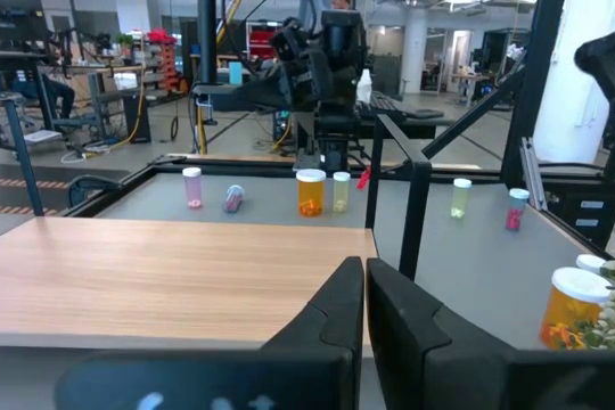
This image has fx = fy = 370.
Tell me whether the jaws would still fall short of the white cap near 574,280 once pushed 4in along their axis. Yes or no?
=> yes
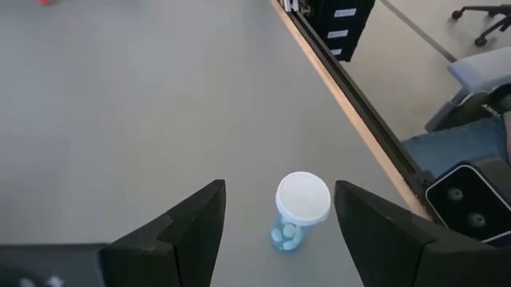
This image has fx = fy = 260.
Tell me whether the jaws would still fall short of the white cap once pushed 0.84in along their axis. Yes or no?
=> no
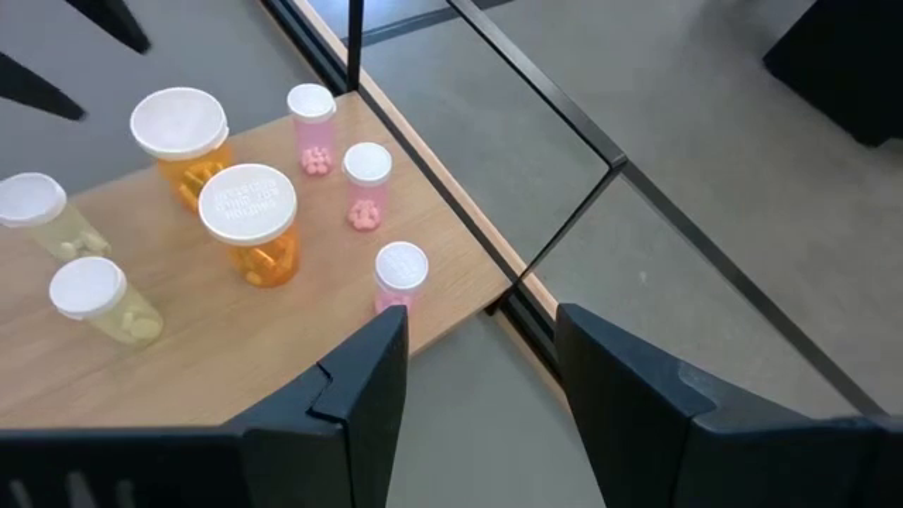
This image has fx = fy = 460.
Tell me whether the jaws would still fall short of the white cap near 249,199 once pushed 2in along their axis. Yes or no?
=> yes
